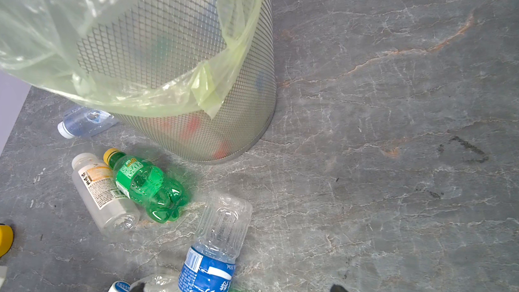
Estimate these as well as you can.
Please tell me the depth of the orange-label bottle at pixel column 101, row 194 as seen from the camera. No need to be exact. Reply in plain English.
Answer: Close to 32 centimetres.
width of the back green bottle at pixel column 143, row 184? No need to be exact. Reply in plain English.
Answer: 6 centimetres, roughly.
